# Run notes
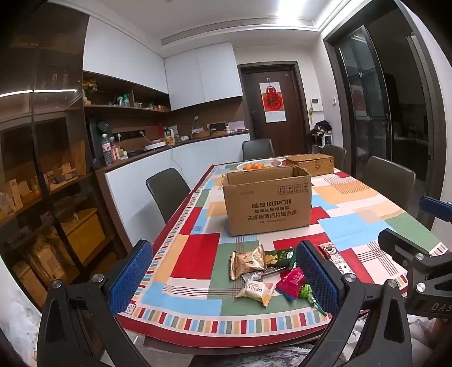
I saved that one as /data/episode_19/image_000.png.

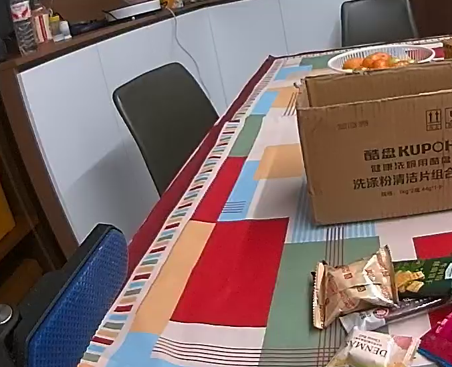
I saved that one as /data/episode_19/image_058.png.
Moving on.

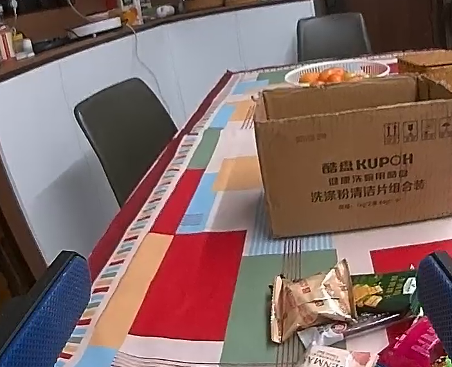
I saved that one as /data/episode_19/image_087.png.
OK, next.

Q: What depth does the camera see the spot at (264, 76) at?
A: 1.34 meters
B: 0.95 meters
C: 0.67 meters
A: A
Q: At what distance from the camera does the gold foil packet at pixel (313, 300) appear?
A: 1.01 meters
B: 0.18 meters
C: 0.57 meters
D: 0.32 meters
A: D
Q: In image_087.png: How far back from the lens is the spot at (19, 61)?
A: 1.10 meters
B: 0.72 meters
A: A
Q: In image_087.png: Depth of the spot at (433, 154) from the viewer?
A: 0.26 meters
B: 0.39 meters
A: B
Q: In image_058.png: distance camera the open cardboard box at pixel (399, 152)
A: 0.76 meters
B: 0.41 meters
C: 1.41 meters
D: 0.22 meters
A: B
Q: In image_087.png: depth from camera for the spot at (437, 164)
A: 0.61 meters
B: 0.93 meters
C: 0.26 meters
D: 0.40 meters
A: D
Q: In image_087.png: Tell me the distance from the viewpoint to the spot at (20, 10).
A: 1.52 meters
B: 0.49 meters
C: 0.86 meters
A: A
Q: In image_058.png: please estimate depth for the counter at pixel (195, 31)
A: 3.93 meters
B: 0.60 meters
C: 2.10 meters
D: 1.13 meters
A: C
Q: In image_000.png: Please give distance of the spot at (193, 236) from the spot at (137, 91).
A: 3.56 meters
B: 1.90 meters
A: B
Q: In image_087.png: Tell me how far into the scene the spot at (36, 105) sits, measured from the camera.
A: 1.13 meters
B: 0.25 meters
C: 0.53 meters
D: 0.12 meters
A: A
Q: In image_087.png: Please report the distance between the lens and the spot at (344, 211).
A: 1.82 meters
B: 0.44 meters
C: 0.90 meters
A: B
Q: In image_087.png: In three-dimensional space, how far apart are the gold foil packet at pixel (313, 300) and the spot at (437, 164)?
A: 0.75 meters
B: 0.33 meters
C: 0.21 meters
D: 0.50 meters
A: C
